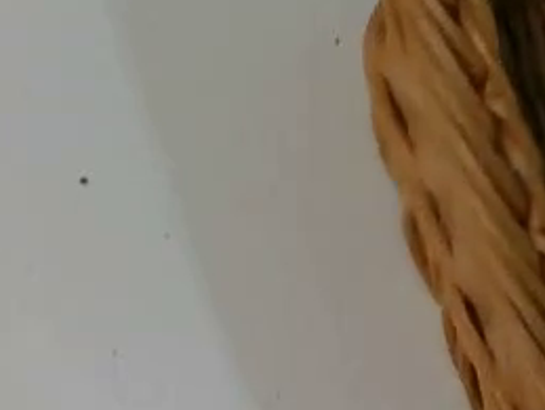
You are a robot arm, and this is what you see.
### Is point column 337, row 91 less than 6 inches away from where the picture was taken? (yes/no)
No.

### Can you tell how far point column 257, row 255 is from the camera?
In this image, the depth of point column 257, row 255 is roughly 10.5 inches.

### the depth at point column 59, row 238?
In camera coordinates, point column 59, row 238 has a depth of 9.8 inches.

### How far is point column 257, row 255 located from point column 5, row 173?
The Euclidean distance from point column 257, row 255 to point column 5, row 173 measures 2.1 inches.

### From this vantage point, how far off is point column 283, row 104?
The scene depth at point column 283, row 104 is 10.9 inches.

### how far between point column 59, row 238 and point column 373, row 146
As the crow flies, point column 59, row 238 to point column 373, row 146 is 2.9 inches.

